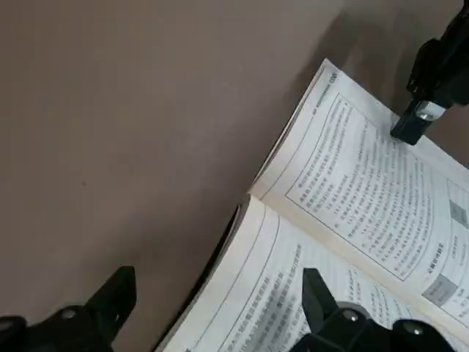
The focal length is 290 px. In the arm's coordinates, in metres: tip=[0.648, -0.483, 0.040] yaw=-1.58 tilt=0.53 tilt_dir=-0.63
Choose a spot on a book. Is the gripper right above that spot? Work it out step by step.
Book: pixel (355, 204)
Spot straight below the gripper: (219, 272)
Gap right in the image ≈ 0.113 m
Gap up in the image ≈ 0.048 m
Image right, in the arm's axes = (cos(yaw), sin(yaw)) = (cos(-1.58), sin(-1.58)) = (-0.009, -1.000)
Image up, in the arm's axes = (-sin(yaw), cos(yaw)) = (1.000, -0.009)
Move = gap right * image right + gap up * image up = 0.113 * (-0.009, -1.000) + 0.048 * (1.000, -0.009) = (0.047, -0.113) m
Goal = tip + move = (0.648, -0.483) + (0.047, -0.113) = (0.695, -0.596) m
Distance to move = sqrt(0.047^2 + (-0.113)^2) = 0.122 m
Lined up (within 0.02 m)? 0.122 >= 0.02, so no
